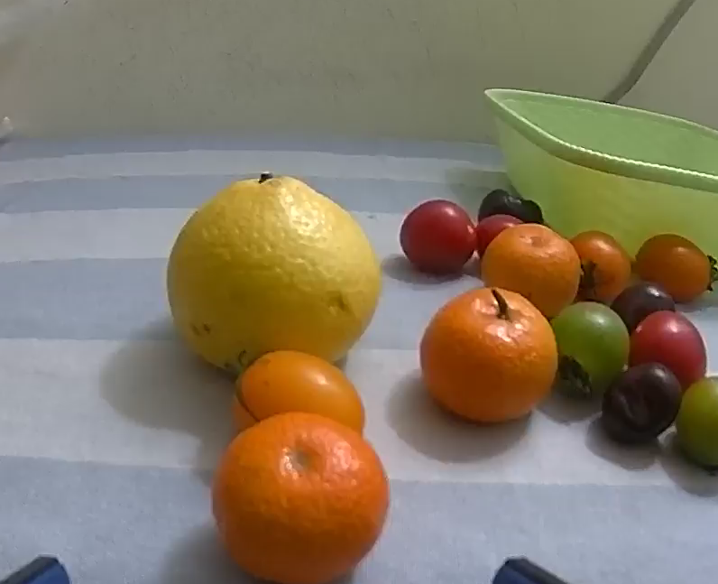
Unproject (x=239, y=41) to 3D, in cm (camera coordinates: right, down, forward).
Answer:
(-8.4, -19.1, 47.7)

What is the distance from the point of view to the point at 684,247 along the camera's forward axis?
281mm

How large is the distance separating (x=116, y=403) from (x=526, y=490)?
12.8 cm

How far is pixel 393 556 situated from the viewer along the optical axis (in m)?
0.158

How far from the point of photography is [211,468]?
0.590 feet

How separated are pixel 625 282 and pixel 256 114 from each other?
328mm

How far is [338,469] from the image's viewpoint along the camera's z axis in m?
0.137

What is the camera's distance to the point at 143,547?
15.3 centimetres

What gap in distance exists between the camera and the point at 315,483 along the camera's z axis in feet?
0.440

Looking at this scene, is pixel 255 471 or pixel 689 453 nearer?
pixel 255 471

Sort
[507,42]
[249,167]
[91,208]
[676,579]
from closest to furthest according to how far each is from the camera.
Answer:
[676,579], [91,208], [249,167], [507,42]

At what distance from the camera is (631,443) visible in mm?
199

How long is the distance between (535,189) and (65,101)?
362mm

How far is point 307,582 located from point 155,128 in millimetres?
437

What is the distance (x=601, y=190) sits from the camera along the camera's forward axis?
0.286 meters

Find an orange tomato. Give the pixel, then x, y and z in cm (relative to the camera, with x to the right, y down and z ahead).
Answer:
(299, 389), at (-1.5, 2.5, 17.1)

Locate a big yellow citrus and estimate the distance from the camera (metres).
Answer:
(272,270), 0.189 metres

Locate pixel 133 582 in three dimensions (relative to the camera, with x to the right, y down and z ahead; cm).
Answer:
(-5.4, 6.9, 14.4)

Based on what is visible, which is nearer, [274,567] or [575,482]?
[274,567]
